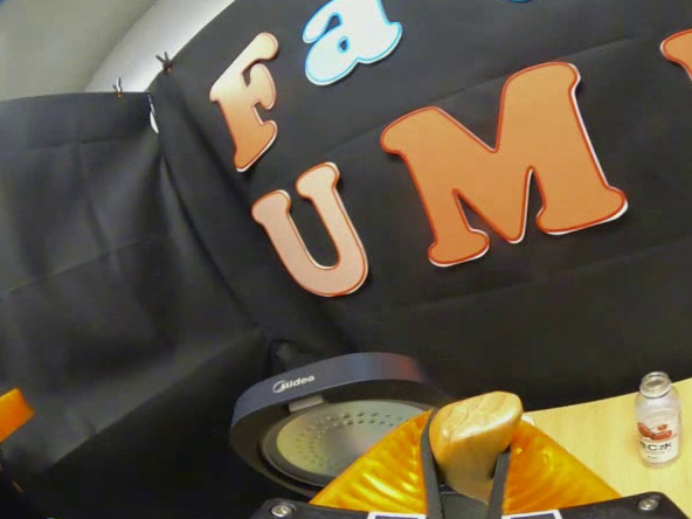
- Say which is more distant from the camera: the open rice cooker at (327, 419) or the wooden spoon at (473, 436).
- the open rice cooker
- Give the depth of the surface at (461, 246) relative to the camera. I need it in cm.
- ~61.8 cm
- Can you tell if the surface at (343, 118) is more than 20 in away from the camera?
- yes
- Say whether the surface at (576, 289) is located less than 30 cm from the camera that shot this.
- no
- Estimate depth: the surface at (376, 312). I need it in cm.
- ~79.2 cm
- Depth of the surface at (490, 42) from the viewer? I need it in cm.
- ~47.4 cm
